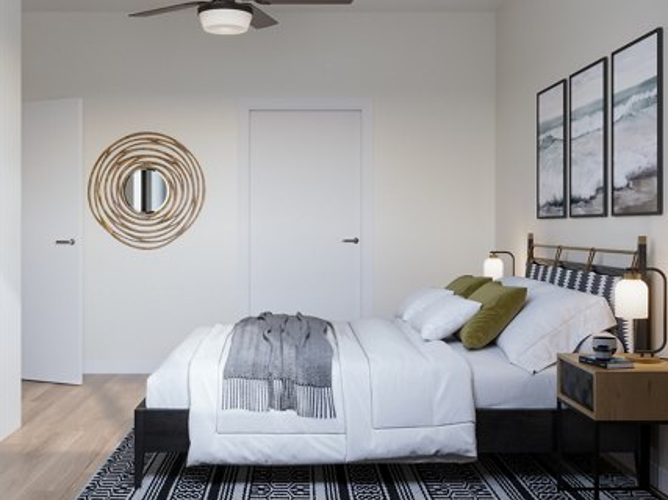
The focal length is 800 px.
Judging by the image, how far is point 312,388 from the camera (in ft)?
10.6

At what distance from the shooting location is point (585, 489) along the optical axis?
323 cm

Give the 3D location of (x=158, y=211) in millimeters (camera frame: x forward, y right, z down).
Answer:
(5856, -1293, -283)

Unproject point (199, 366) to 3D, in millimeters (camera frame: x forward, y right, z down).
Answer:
(3291, -556, 482)

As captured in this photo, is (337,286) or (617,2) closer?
(617,2)

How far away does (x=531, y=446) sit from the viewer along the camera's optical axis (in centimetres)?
333

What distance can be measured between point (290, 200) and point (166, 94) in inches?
47.3

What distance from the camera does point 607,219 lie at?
3.85 metres

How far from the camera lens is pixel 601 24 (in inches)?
154

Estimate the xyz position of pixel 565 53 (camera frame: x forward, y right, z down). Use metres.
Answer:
(4.43, 1.26, -1.07)

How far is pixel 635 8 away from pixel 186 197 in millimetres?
3414

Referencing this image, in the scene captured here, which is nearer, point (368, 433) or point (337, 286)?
point (368, 433)

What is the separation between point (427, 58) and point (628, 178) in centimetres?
269

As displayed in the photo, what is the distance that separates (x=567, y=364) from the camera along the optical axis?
10.2 feet

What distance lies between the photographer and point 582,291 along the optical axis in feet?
12.5

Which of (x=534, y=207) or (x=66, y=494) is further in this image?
(x=534, y=207)

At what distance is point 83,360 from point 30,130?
5.64 feet

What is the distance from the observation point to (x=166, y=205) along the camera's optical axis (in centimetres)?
586

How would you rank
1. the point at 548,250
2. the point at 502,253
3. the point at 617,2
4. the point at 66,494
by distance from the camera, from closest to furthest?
the point at 66,494 → the point at 617,2 → the point at 548,250 → the point at 502,253

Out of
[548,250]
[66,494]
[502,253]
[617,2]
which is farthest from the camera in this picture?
[502,253]

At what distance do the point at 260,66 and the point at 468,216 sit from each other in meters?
1.90

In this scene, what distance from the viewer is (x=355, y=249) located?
5.99 m

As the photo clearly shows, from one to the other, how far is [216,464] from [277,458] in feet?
0.99
